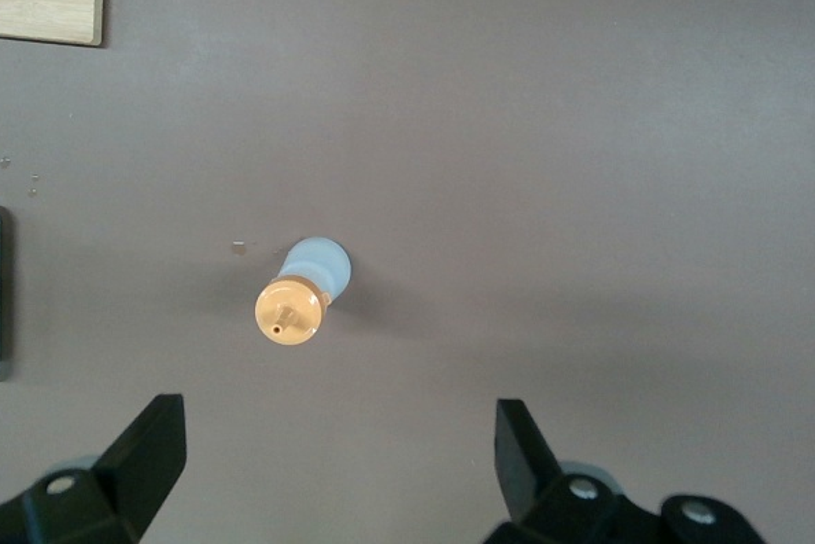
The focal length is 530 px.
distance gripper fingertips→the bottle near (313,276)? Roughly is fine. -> That's about 12 in.
